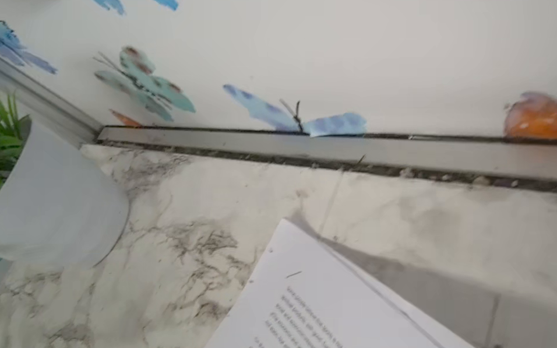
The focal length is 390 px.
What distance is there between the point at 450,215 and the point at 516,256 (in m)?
0.042

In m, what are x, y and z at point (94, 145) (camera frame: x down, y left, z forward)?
(-0.036, 0.262, 0.607)

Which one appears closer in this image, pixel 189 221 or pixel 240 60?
pixel 240 60

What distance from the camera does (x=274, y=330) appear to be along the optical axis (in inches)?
10.00

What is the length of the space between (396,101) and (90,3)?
0.850 ft

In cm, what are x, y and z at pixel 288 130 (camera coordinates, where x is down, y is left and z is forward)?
(-3.5, -1.2, 35.9)

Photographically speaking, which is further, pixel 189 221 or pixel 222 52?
pixel 189 221

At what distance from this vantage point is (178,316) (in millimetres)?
321

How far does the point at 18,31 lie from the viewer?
479 mm

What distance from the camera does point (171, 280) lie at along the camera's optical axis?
34.8 centimetres

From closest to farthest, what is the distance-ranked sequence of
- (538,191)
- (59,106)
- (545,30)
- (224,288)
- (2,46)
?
(545,30), (538,191), (224,288), (2,46), (59,106)

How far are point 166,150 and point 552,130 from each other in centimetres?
39.2

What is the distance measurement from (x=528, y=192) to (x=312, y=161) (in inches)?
6.44

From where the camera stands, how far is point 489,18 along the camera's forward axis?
173mm

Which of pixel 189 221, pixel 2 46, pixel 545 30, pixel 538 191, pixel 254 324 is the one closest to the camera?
pixel 545 30

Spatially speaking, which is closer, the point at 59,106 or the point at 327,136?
the point at 327,136

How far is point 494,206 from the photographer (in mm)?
201

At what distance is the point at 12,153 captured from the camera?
36.8 centimetres

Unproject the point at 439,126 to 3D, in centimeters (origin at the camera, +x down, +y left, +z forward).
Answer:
(-2.9, -10.8, 25.3)

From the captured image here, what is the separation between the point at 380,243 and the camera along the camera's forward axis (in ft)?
0.770

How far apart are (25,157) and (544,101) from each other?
1.285 ft

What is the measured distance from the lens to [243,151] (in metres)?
0.382

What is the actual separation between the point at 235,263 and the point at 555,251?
21.7 centimetres
